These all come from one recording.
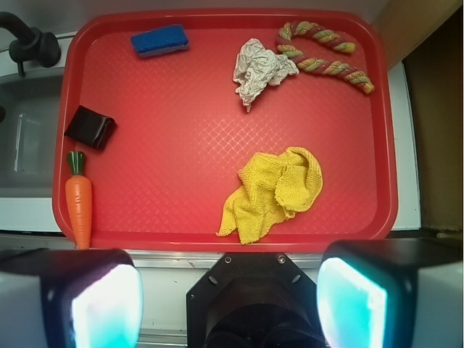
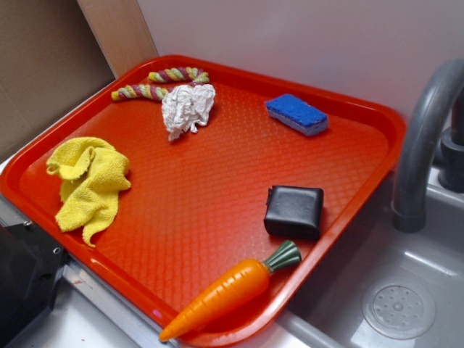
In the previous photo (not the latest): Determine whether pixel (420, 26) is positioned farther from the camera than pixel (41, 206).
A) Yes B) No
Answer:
B) No
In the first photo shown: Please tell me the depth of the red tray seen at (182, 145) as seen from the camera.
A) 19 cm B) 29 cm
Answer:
B) 29 cm
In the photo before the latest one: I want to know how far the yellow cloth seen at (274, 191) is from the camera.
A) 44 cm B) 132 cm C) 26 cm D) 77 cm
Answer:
C) 26 cm
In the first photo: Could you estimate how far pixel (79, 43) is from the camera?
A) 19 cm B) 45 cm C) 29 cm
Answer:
C) 29 cm
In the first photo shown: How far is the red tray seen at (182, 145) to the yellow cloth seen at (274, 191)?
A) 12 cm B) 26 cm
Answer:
A) 12 cm
